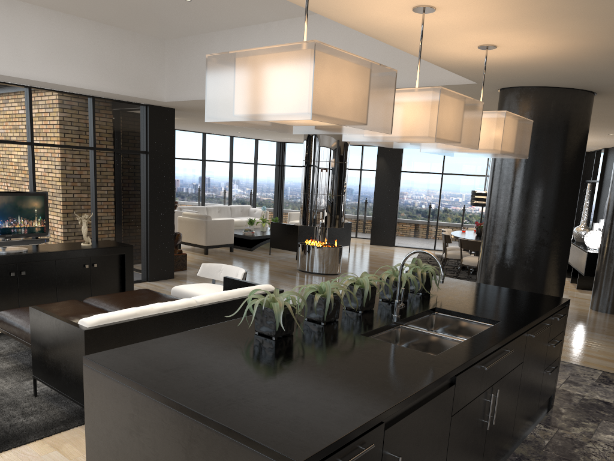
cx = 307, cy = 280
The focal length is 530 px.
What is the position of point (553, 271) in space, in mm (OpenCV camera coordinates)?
(2371, -99, 5100)

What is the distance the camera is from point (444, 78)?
4.95 meters

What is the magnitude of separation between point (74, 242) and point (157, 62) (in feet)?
9.05

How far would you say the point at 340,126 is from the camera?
7.72 feet

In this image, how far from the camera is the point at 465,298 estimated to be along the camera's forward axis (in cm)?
370

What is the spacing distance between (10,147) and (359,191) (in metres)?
10.6

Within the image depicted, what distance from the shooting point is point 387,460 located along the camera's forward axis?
192cm

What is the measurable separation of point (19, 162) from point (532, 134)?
606cm

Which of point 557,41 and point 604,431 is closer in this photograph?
point 557,41

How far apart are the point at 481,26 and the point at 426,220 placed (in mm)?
11462

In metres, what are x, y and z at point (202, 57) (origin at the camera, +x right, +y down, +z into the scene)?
(-1.36, -2.93, 6.94)

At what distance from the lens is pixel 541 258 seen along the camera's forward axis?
5038mm

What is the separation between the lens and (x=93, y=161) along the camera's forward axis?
7509 millimetres

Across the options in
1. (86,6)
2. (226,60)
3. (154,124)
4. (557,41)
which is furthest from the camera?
(154,124)

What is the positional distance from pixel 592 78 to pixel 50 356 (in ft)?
15.6

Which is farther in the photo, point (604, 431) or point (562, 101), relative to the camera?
point (562, 101)

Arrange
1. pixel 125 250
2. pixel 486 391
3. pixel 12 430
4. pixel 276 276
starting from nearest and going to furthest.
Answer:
pixel 486 391
pixel 12 430
pixel 125 250
pixel 276 276

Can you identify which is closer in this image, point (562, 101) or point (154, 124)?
point (562, 101)

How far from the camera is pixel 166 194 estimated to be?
27.8ft

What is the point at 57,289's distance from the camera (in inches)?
265

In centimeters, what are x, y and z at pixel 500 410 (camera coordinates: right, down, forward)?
(108, 72, 295)

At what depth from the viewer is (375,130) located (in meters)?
2.10

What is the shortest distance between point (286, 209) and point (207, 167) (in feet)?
10.7
